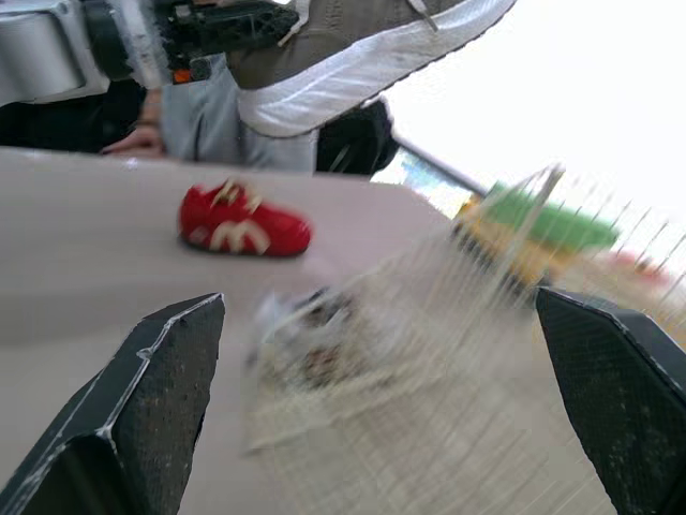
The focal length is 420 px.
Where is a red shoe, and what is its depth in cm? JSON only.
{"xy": [225, 219], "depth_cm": 46.2}
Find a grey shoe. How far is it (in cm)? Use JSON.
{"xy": [348, 48], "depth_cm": 32.3}
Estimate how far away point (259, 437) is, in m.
0.306
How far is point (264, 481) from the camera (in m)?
0.280
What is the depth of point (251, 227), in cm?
47.1
